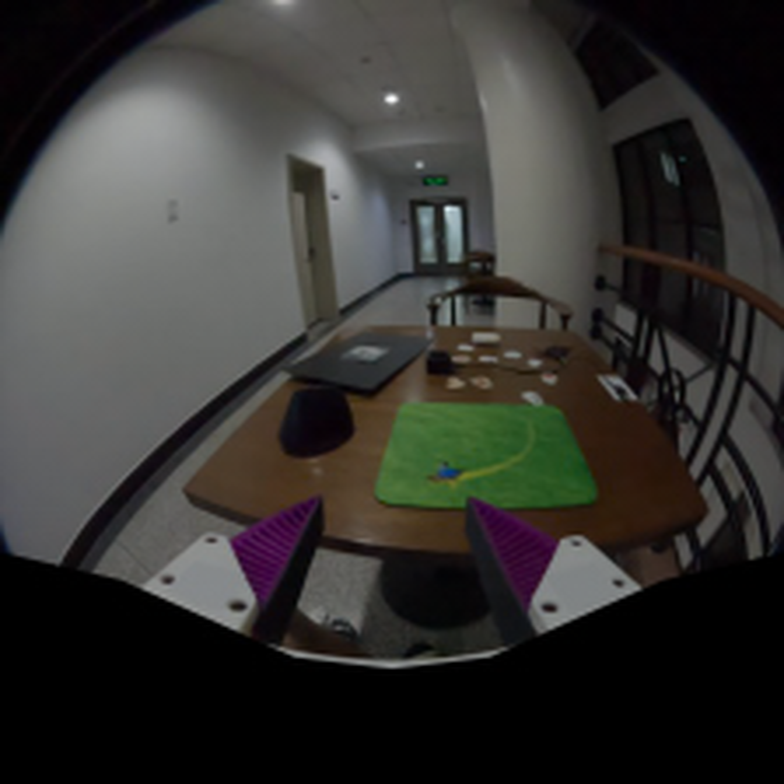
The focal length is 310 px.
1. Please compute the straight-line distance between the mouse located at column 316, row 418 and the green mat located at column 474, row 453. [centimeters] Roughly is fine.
Roughly 21 centimeters
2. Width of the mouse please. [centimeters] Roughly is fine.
Roughly 10 centimeters
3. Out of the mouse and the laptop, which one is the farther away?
The laptop
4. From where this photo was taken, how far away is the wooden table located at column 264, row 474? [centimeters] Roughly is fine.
Roughly 36 centimeters
